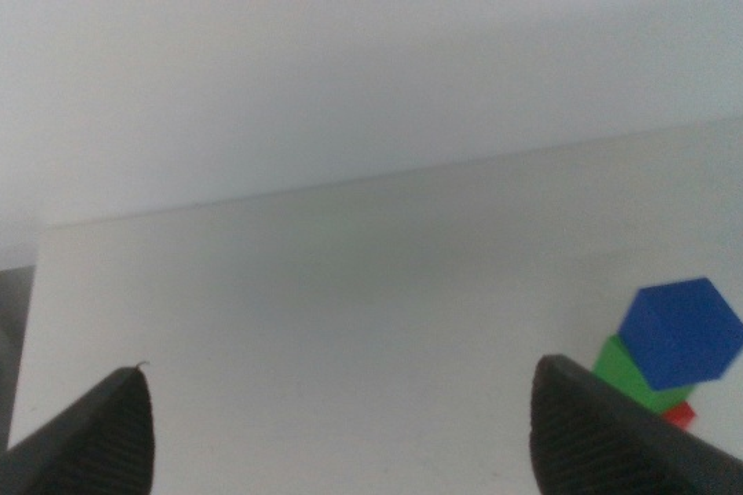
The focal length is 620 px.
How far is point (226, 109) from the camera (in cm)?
62.5
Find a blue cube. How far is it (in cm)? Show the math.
Pixel: (687, 330)
Edges: (655, 286), (710, 378)
Size in pixels = √((710 - 655)² + (378 - 286)²) = 107 px
Actual size ≈ 7.0 cm
Distance from the camera = focal length × actual size / size in pixels = 620 × 7.0 / 107 = 40.6 cm
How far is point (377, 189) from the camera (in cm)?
71.6
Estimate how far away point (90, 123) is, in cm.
60.7
